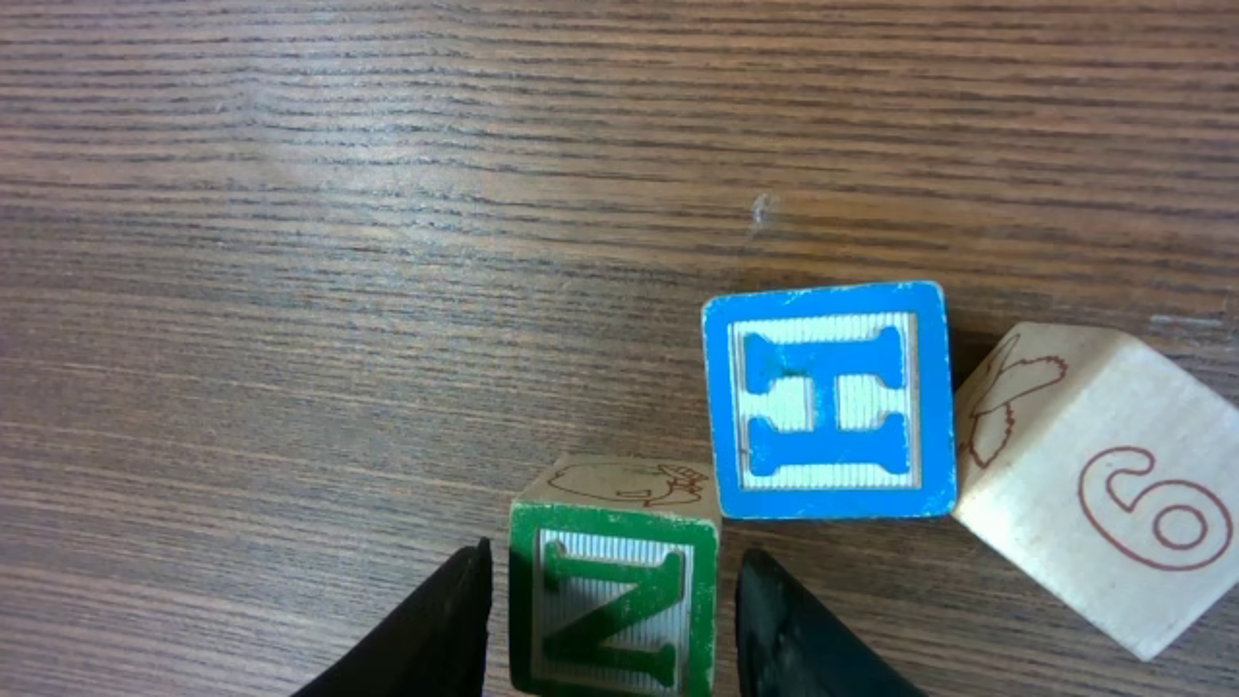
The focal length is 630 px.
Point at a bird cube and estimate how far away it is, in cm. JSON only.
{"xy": [616, 514], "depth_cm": 8.6}
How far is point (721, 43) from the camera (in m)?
0.11
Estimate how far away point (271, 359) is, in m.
0.13
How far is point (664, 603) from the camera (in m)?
0.09
